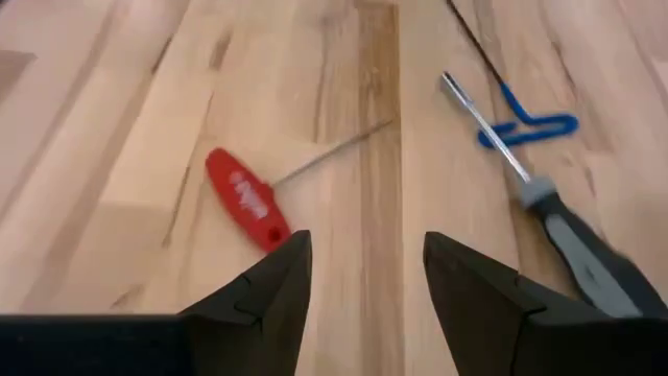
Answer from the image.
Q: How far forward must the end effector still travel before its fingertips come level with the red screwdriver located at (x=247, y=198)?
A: Approximately 74 millimeters.
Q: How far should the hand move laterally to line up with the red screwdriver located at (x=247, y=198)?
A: 60 millimeters to the left or so.
